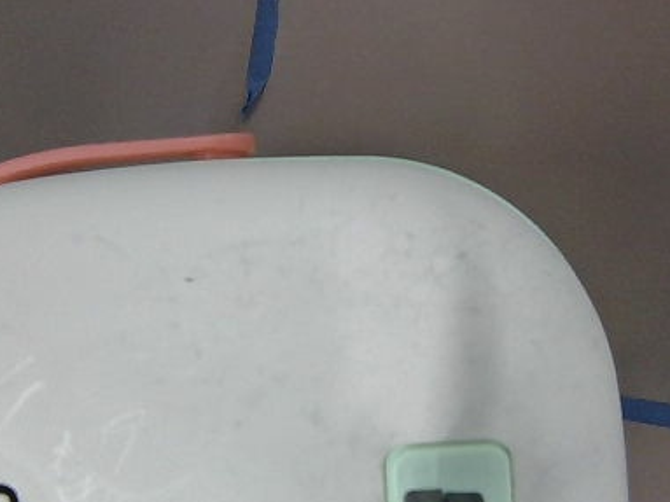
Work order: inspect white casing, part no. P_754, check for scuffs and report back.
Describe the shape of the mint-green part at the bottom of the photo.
The visible part looks like a square or rectangle with rounded corners.
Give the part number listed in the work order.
P_754
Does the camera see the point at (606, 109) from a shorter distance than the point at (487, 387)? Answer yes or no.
no
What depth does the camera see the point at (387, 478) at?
Relative to the camera, the point at (387, 478) sits at a depth of 16.3 cm.
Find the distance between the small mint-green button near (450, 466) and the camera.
The picture puts the small mint-green button near (450, 466) at a depth of 16.2 cm.
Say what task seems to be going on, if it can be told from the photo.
Unclear; perhaps approaching the white object
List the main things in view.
A white rounded object with a mint-green part and a coral-coloured strip along its edge, and blue strips on a brownish-grey surface.
